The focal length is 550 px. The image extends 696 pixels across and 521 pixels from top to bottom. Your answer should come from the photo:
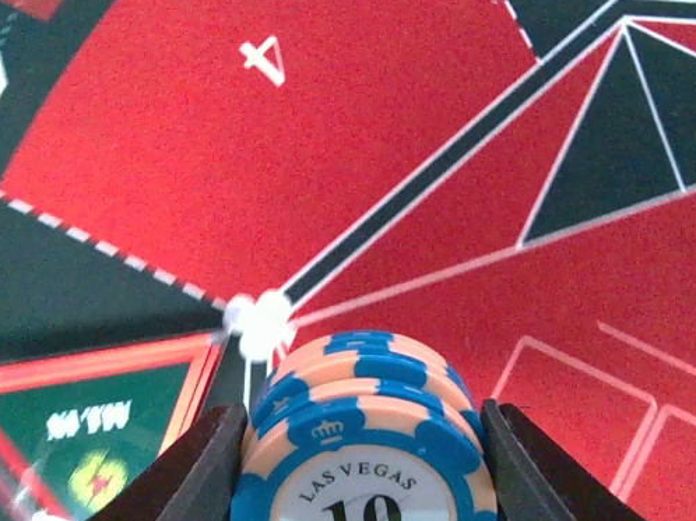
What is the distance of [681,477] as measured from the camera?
12.7 centimetres

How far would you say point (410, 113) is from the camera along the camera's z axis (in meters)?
0.13

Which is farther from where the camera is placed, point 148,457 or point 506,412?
point 148,457

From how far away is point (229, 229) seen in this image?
12.8 centimetres

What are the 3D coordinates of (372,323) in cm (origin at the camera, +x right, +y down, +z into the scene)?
(0.6, 1.5, 12.8)

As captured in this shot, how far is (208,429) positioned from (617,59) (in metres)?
0.12

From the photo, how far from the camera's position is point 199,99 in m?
0.13

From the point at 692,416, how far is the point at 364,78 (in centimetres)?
11.0

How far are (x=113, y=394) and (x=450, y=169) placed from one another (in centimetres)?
9.3

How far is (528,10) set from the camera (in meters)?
0.12

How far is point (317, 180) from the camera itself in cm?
12.7

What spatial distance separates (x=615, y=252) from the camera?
12.6 centimetres

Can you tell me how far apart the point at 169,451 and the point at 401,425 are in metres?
0.03

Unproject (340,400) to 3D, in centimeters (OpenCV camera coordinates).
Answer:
(-0.1, 1.9, 7.5)

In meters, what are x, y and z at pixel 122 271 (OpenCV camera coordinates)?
(-0.053, 0.003, 0.129)

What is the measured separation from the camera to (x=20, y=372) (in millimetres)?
126

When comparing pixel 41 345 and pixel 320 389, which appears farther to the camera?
pixel 41 345

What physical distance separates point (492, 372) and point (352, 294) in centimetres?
3.7

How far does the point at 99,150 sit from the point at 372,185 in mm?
65

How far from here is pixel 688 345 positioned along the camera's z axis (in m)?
0.13
